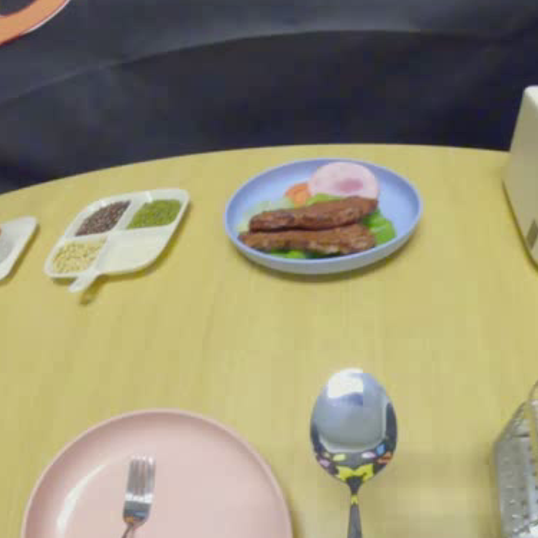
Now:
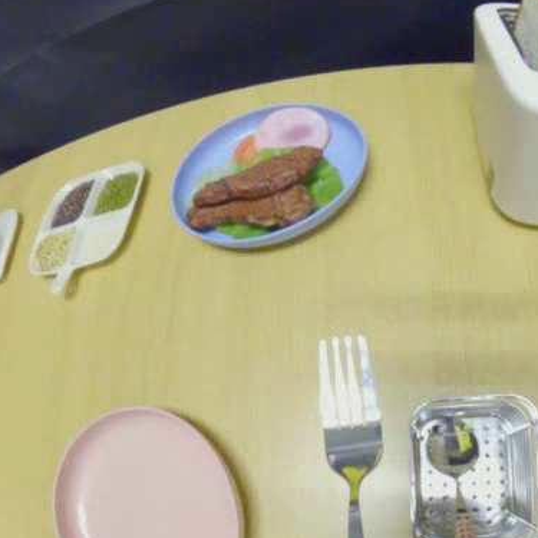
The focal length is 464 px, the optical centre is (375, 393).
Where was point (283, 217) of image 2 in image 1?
[347, 245]
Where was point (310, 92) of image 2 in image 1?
[358, 155]
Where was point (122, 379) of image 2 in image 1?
[137, 387]
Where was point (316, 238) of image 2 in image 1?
[369, 275]
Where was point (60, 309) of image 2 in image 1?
[74, 313]
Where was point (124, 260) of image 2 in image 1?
[158, 273]
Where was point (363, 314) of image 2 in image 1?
[419, 344]
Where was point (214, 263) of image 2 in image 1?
[261, 285]
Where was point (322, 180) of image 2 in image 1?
[376, 226]
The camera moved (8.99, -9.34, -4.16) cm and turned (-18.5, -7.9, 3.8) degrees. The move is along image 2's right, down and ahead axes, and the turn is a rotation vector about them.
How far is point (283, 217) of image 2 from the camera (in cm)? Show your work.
Match in image 1: (347, 245)
Lens distortion: too large to triangulate
Estimated depth ≈ 36.6 cm
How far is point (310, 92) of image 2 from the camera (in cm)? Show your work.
Match in image 1: (358, 155)
Lens distortion: too large to triangulate
Estimated depth ≈ 44.7 cm
